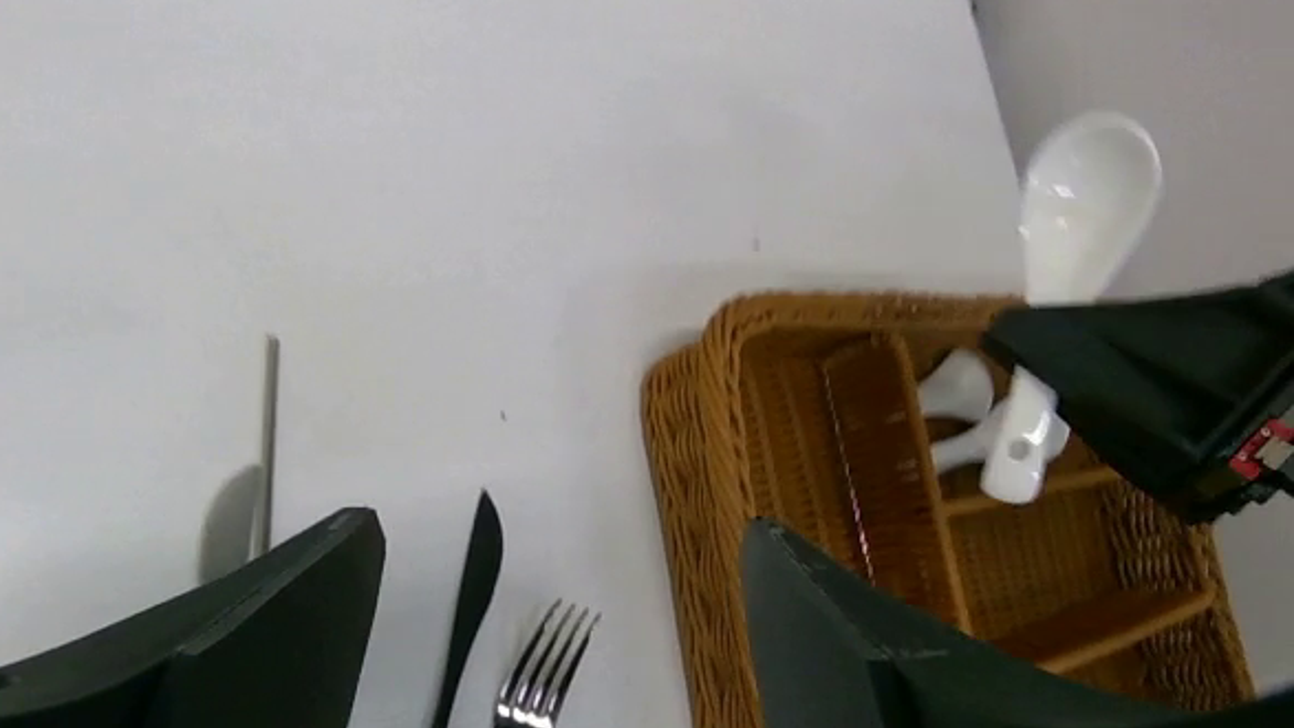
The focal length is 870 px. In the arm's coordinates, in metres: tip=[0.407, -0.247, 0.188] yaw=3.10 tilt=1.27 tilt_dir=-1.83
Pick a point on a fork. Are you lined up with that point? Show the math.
Fork: at (532, 693)
Going straight down, the gripper lands at: (279, 617)
Offset right in the picture ≈ 0.096 m
Offset up in the picture ≈ -0.021 m
Picture right, in the arm's axes = (cos(yaw), sin(yaw)) = (cos(3.10), sin(3.10)) = (-0.999, 0.042)
Picture up, in the arm's axes = (-sin(yaw), cos(yaw)) = (-0.042, -0.999)
Move = offset right × picture right + offset up × picture up = 0.096 × (-0.999, 0.042) + (-0.021) × (-0.042, -0.999) = (-0.095, 0.025) m
Goal = tip + move = (0.407, -0.247) + (-0.095, 0.025) = (0.312, -0.222) m
Distance to move = √((-0.095)² + 0.025²) = 0.098 m
Lined up (within 0.02 m)? 0.098 ≥ 0.02, so no
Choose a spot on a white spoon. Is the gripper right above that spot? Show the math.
White spoon: at (1090, 197)
Going straight down, the gripper lands at: (279, 617)
Offset right in the picture ≈ 0.221 m
Offset up in the picture ≈ 0.149 m
Picture right, in the arm's axes = (cos(yaw), sin(yaw)) = (cos(3.10), sin(3.10)) = (-0.999, 0.042)
Picture up, in the arm's axes = (-sin(yaw), cos(yaw)) = (-0.042, -0.999)
Move = offset right × picture right + offset up × picture up = 0.221 × (-0.999, 0.042) + 0.149 × (-0.042, -0.999) = (-0.227, -0.140) m
Goal = tip + move = (0.407, -0.247) + (-0.227, -0.140) = (0.180, -0.387) m
Distance to move = √((-0.227)² + (-0.140)²) = 0.267 m
Lined up (within 0.02 m)? 0.267 ≥ 0.02, so no
